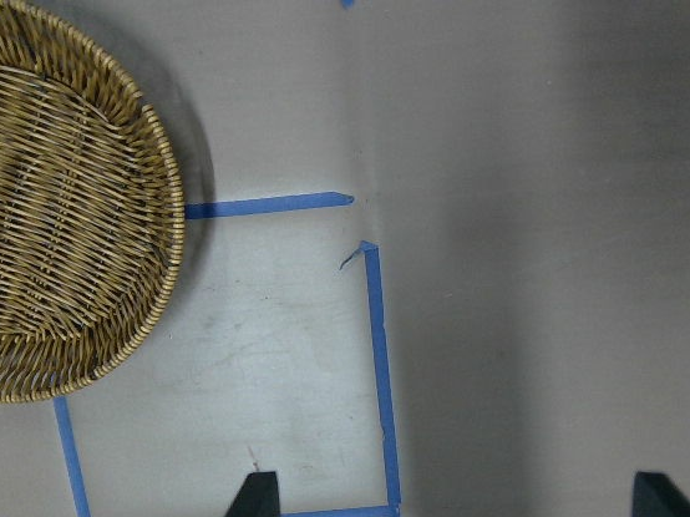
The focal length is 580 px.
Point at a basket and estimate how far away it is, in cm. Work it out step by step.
Pixel: (89, 206)
Edge pixels: (89, 39), (89, 383)
Size in the image = 383 - 39 = 344 px
Physical size ≈ 20.8 cm
Distance from the camera = focal length × physical size / size in the image = 580 × 20.8 / 344 = 35.1 cm
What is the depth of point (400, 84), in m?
0.38
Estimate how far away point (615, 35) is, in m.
0.37
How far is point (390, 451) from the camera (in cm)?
42.5
